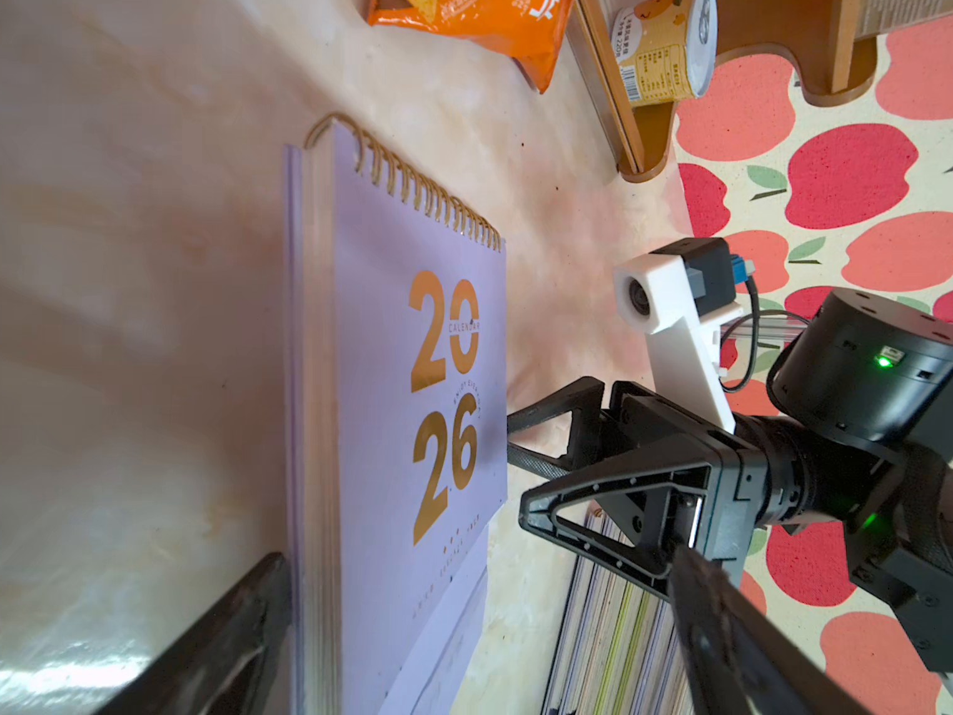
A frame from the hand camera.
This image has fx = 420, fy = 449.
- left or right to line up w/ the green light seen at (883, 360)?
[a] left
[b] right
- b
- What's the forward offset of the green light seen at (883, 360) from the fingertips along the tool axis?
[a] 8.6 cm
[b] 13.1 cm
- a
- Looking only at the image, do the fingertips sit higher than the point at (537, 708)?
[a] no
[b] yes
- b
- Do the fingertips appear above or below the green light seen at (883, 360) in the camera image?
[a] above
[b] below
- b
